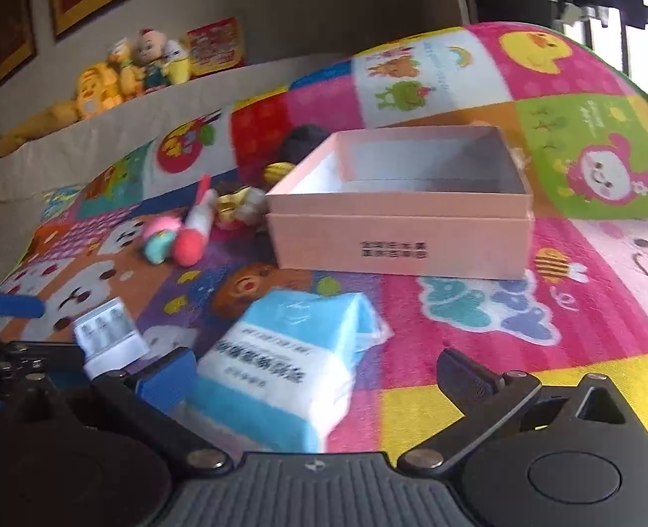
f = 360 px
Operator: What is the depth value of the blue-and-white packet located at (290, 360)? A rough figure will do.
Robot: about 16 centimeters
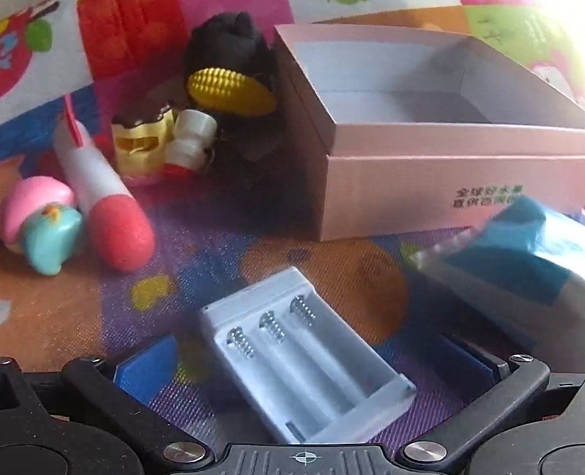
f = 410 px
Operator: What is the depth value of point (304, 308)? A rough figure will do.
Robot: about 16 centimeters
